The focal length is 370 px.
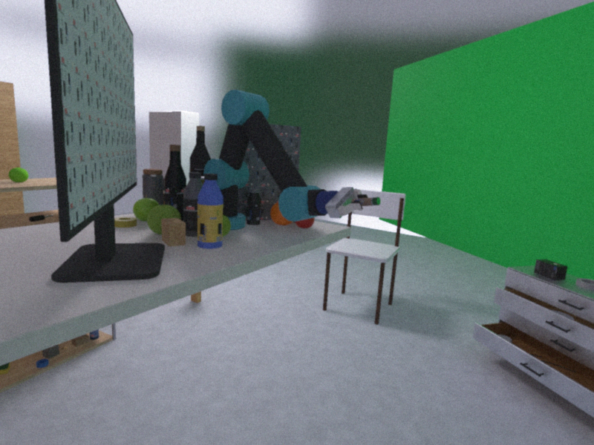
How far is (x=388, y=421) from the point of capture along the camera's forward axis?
1.577 meters

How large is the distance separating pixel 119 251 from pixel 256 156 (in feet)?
1.816

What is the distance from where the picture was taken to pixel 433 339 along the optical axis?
7.604ft

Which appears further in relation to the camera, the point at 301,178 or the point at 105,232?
the point at 301,178

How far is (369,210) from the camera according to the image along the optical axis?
2.785 m

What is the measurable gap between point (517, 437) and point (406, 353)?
2.226 feet

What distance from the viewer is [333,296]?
9.569 feet

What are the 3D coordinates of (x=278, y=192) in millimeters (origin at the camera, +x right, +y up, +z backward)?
(-61, 101, -1236)

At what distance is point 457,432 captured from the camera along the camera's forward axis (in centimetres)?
154.0

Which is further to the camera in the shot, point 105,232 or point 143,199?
point 143,199

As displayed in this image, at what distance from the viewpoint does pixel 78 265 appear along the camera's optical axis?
665 millimetres

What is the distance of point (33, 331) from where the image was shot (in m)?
0.453

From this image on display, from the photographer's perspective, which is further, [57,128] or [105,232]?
[105,232]

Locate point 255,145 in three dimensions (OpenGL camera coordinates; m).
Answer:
(-0.111, 0.203, -0.978)

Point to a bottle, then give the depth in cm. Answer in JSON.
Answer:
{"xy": [174, 180], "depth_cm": 102.0}

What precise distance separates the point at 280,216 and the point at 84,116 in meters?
0.697

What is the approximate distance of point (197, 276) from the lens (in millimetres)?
673

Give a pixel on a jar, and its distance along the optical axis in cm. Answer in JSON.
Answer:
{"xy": [153, 185], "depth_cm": 119.5}

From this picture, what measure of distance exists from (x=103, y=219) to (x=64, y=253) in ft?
0.538
